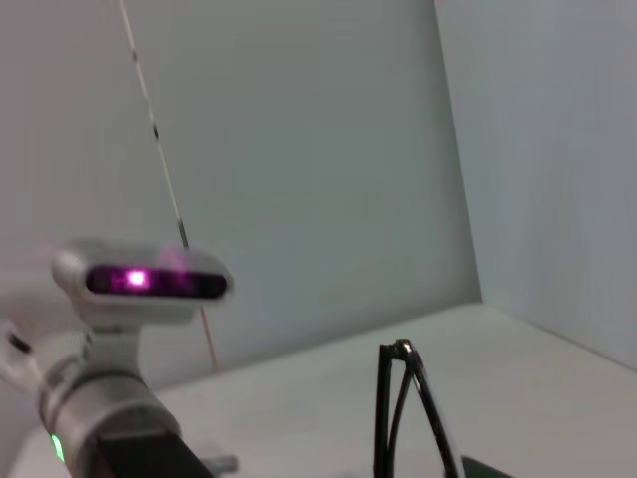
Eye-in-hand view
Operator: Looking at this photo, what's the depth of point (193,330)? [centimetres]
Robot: 70.8cm.
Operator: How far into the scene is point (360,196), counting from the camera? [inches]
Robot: 28.9in.
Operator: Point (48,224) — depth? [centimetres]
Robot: 63.5cm.
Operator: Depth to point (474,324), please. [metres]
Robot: 0.756m.
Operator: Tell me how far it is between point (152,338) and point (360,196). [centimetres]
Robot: 29.7cm.
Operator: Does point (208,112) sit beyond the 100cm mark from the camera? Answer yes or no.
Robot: No.
